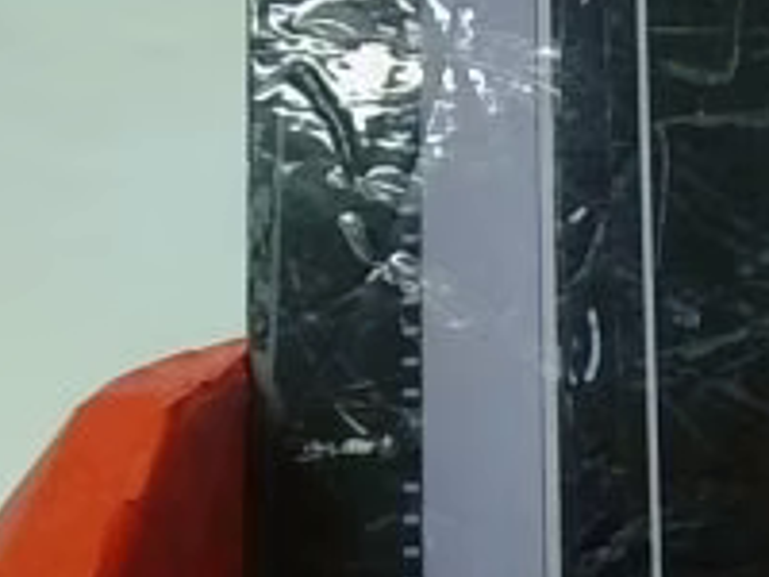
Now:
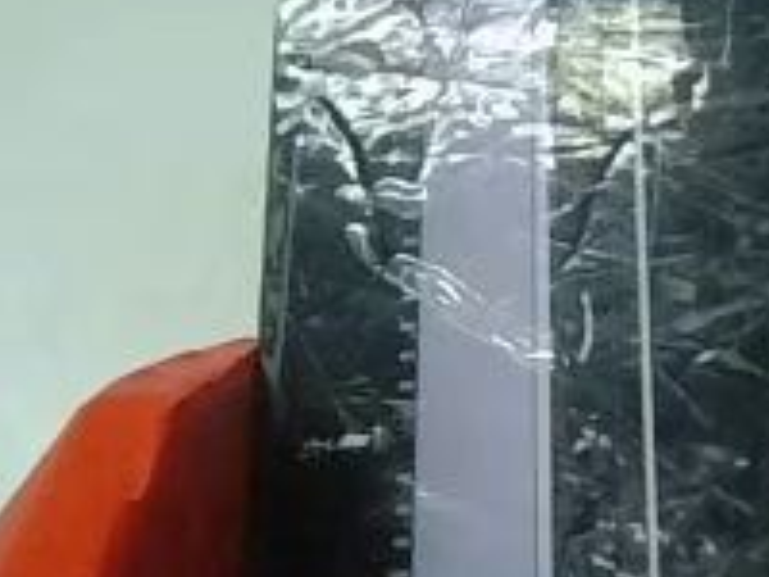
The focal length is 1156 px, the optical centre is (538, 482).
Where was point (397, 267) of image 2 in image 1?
moved
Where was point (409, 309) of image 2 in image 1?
moved
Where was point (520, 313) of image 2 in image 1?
moved
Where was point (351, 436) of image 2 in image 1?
moved
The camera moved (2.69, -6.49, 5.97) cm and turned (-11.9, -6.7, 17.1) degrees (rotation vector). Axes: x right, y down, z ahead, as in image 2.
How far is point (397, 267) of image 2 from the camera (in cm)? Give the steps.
In image 1: it moved, so can't triangulate
Depth by eye ≈ 12.2 cm
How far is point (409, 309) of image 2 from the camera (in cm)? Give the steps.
In image 1: it moved, so can't triangulate
Depth by eye ≈ 12.0 cm
